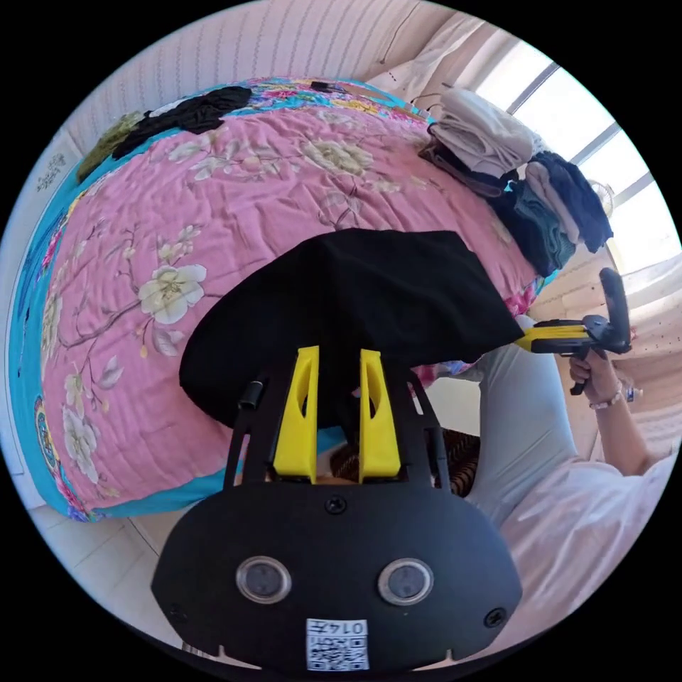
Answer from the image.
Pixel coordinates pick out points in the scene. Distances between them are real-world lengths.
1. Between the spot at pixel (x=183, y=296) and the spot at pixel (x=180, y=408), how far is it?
Roughly 13.5cm in a straight line.
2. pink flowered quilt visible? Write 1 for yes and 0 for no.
1
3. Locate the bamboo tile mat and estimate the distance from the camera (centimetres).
I don't see a bamboo tile mat.
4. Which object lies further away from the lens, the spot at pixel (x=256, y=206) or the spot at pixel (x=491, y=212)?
The farther one is the spot at pixel (x=491, y=212).
